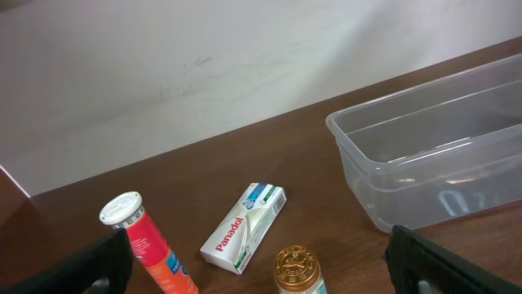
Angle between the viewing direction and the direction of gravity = 62 degrees
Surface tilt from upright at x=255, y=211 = 81 degrees
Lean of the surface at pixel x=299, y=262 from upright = 88 degrees
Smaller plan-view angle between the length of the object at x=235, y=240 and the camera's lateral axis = 57 degrees
